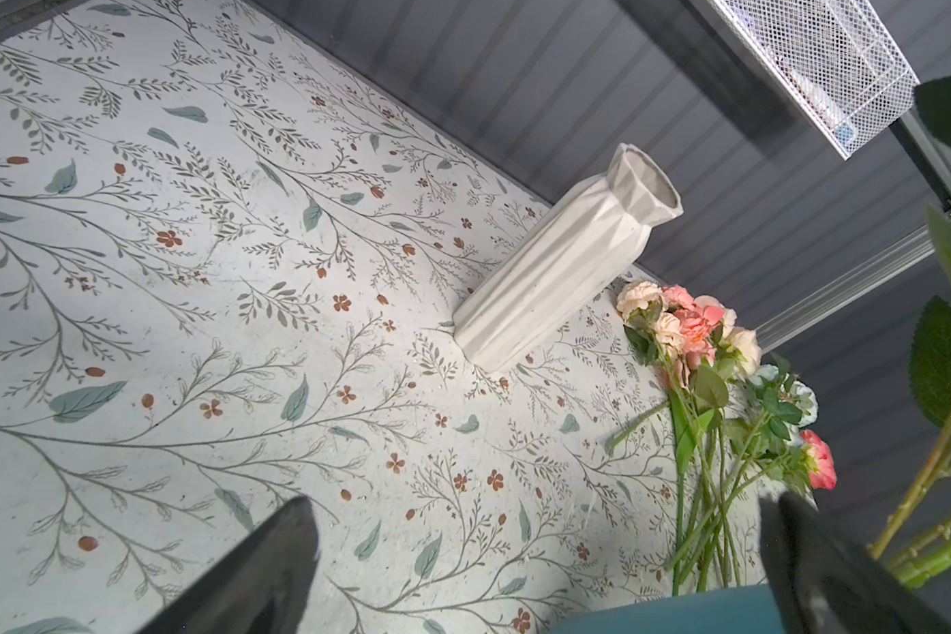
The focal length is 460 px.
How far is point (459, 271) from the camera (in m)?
0.52
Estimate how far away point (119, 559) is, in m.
0.23
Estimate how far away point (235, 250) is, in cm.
36.5
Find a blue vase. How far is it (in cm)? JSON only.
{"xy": [720, 625], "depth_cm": 25.0}
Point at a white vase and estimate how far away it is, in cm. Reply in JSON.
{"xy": [584, 245], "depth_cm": 36.6}
